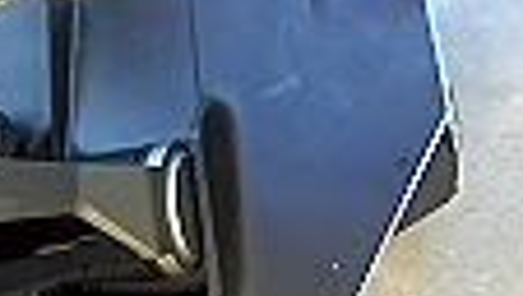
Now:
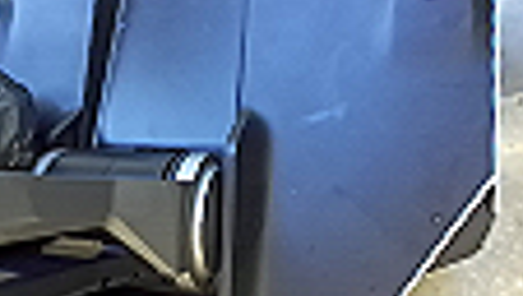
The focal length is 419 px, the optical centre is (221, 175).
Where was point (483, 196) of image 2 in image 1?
[440, 134]
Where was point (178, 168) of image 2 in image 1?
[145, 158]
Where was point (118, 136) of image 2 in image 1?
[90, 145]
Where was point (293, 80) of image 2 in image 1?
[246, 61]
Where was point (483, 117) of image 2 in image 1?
[426, 57]
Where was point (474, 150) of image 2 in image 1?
[425, 93]
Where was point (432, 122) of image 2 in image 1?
[381, 75]
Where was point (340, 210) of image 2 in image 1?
[310, 174]
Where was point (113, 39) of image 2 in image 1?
[72, 57]
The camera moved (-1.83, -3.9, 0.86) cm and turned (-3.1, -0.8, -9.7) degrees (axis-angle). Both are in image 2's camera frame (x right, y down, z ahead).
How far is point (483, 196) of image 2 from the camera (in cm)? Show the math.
Match in image 1: (440, 134)
Lens distortion: small
Without the rotation = (440, 134) rotated by (3.1, 0.8, 9.7) degrees = (454, 149)
Disparity in y = 149 − 196 = -47 px
Pixels from centre = 149 − 175 = -26 px
Depth = (focal length × move down − pixels from centre × move ahead) ÷ disparity = (419 × (-3.9) − (-26) × 0.86) ÷ (-47) = (-1634.1 − (-22.36)) ÷ (-47) = -1611.74 ÷ (-47) = 34.3 cm
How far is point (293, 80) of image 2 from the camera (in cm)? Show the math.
Match in image 1: (246, 61)
Lens distortion: small
Without the rotation = (246, 61) rotated by (3.1, 0.8, 9.7) degrees = (273, 43)
Disparity in y = 43 − 80 = -37 px
Pixels from centre = 43 − 175 = -132 px
Depth = (focal length × move down − pixels from centre × move ahead) ÷ disparity = (419 × (-3.9) − (-132) × 0.86) ÷ (-37) = (-1634.1 − (-113.52)) ÷ (-37) = -1520.58 ÷ (-37) = 41.1 cm
